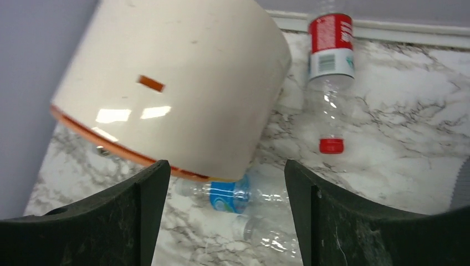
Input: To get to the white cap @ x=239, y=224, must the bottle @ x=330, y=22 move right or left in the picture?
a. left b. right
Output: a.
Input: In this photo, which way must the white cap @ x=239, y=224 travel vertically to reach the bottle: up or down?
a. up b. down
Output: a.
